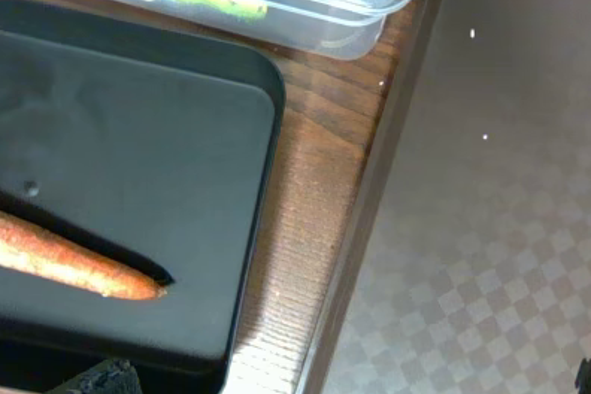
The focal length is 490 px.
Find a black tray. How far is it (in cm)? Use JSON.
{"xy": [102, 108], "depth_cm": 27.5}
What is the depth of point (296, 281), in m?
0.28
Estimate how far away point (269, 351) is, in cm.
27.8
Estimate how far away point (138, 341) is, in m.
0.27
